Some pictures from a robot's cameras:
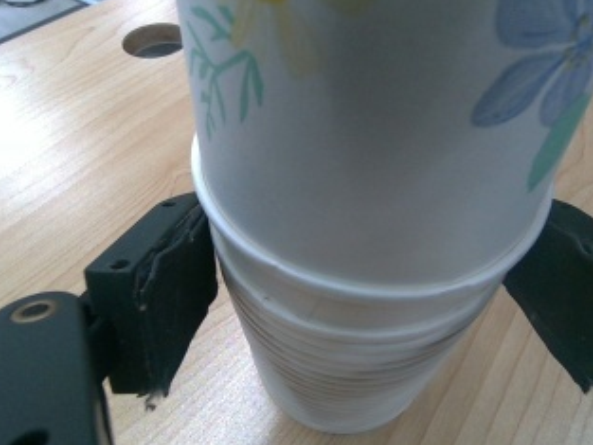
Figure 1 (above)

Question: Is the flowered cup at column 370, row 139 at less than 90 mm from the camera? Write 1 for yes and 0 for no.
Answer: 1

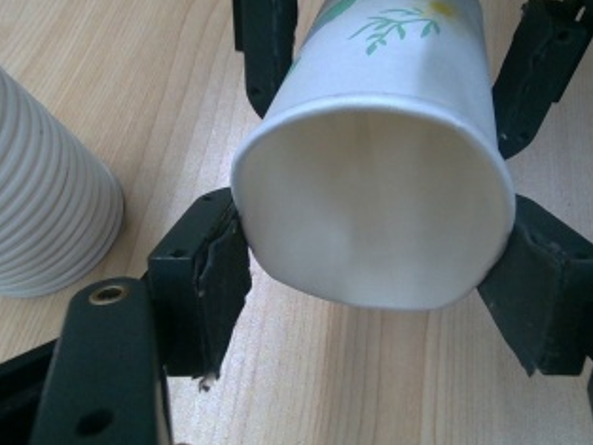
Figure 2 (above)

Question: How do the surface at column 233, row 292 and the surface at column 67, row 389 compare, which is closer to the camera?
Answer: The closer one is the surface at column 67, row 389.

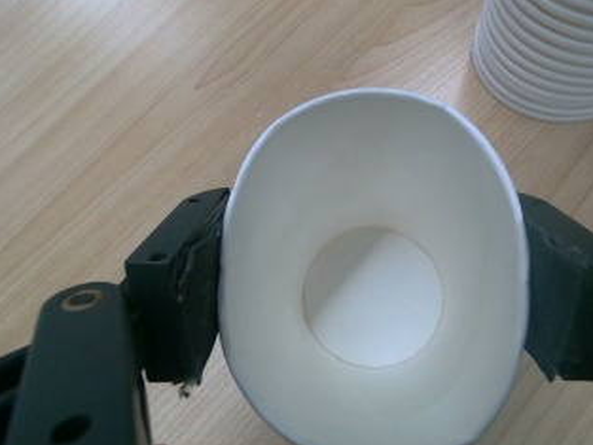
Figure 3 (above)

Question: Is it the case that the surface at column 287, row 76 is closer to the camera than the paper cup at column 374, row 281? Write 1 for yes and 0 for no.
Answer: 0

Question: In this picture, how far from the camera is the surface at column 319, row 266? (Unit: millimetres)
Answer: 141 mm.

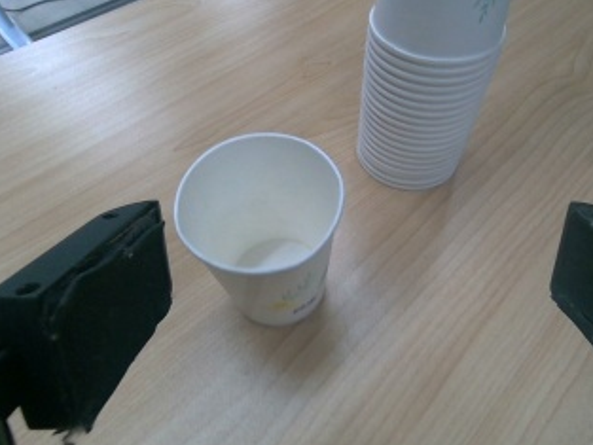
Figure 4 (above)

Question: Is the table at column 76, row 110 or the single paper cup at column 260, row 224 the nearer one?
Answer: The single paper cup is the nearer one.

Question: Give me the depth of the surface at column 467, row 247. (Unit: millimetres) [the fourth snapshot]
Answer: I'd estimate 243 mm.

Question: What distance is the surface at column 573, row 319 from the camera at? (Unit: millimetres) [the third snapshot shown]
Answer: About 69 mm.

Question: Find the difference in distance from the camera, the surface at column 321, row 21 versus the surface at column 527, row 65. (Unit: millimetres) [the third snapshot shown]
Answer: The surface at column 321, row 21 is farther by 61 mm.

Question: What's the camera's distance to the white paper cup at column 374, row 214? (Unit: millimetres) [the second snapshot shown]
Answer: Looks like 83 mm.

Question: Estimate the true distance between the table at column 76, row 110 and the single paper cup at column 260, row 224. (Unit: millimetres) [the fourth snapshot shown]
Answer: 197 mm

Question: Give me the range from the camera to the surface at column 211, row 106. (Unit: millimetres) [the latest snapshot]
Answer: Close to 331 mm.

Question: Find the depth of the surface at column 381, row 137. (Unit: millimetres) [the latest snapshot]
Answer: Depth: 245 mm.

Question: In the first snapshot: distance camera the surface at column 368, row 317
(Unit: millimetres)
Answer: Roughly 66 mm from the viewpoint.

